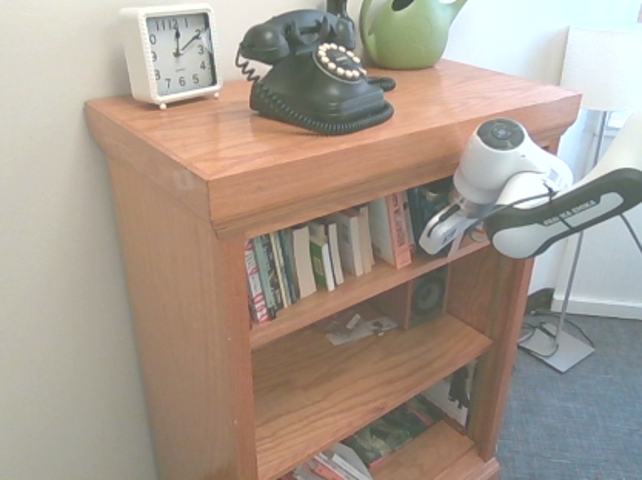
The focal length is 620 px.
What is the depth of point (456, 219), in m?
1.048
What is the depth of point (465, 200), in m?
1.016
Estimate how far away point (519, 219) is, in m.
0.879
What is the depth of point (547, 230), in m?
0.867
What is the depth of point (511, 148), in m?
0.906
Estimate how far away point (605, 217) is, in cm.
81.5
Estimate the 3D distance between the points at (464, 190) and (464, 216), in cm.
6.5
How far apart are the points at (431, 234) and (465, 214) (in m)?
0.067
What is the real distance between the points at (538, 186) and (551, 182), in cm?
2.6
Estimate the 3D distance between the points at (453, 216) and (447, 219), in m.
0.014
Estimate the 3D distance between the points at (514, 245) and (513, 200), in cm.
6.6
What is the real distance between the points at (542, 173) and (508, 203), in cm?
7.6
